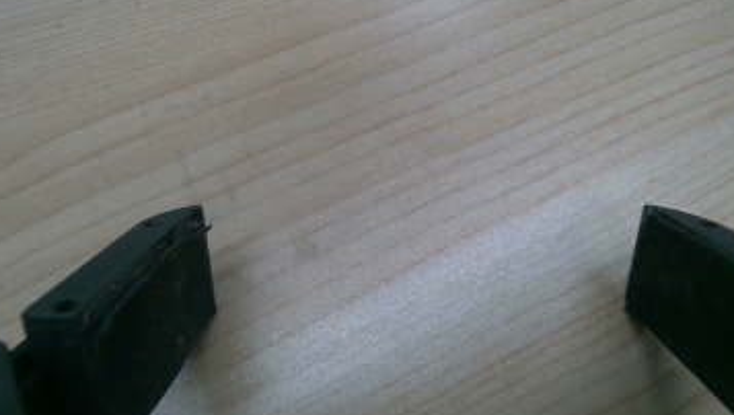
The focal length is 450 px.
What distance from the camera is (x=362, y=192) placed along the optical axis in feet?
0.361

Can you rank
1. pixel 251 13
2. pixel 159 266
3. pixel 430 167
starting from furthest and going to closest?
pixel 251 13 > pixel 430 167 > pixel 159 266

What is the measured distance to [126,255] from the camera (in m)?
0.067

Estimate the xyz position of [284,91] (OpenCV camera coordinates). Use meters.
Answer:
(-0.023, -0.032, 0.124)

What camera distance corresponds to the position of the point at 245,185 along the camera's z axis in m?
0.112

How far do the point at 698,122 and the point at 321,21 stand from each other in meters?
0.109

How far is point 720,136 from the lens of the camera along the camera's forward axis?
114mm

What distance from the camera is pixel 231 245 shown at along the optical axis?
105 millimetres

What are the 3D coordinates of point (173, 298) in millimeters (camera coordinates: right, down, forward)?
(-32, 15, 74)

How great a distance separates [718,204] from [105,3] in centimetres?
18.3

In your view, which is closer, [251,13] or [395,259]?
[395,259]

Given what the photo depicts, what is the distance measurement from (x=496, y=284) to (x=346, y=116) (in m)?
0.058

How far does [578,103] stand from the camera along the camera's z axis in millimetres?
119

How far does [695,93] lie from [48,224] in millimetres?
172

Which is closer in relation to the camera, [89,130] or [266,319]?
[266,319]

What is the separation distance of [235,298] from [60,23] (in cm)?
10.9

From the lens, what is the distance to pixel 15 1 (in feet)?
0.468

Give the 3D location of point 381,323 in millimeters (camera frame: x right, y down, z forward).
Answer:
(3, 25, 96)

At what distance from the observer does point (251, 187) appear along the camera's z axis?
0.366ft

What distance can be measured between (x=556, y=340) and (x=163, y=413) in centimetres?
8.2

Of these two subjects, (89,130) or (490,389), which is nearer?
(490,389)

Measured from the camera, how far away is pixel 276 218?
0.108 metres

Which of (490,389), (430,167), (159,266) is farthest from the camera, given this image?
(430,167)
